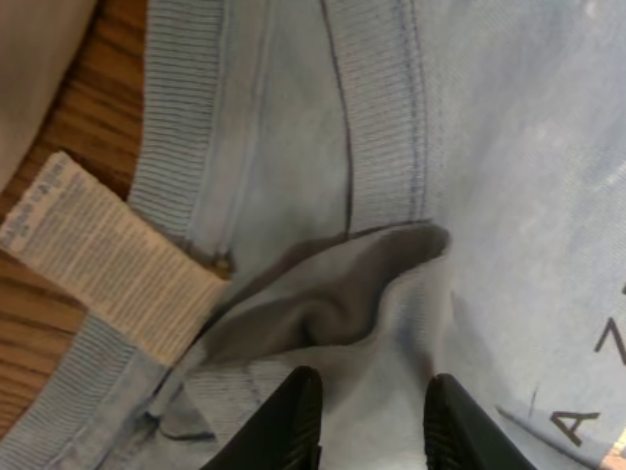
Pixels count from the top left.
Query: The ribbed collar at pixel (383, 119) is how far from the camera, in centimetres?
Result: 10.8 centimetres
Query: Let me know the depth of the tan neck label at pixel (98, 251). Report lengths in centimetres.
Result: 10.9 centimetres
